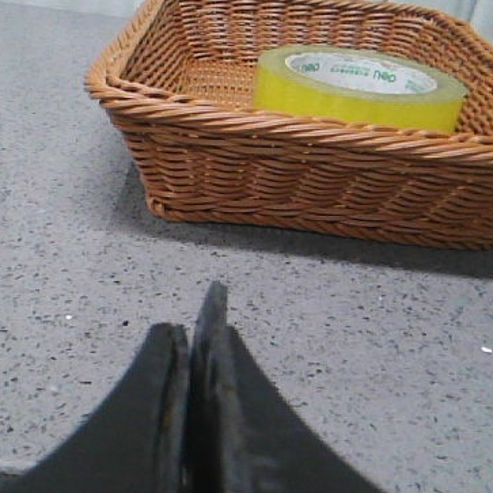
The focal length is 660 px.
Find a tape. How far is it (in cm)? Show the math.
Position in the image: (302, 80)
Edges: (256, 73), (463, 99)
Apparent size = sqrt((463 - 256)^2 + (99 - 73)^2) = 209 px
Physical size: about 10.5 cm
Distance = focal length * physical size / apparent size = 660 * 10.5 / 209 = 33.2 cm
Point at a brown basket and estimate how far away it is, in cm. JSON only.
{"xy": [217, 159], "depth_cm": 28.3}
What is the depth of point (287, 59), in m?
0.372
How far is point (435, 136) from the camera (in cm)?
27.1
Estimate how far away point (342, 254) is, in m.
0.312
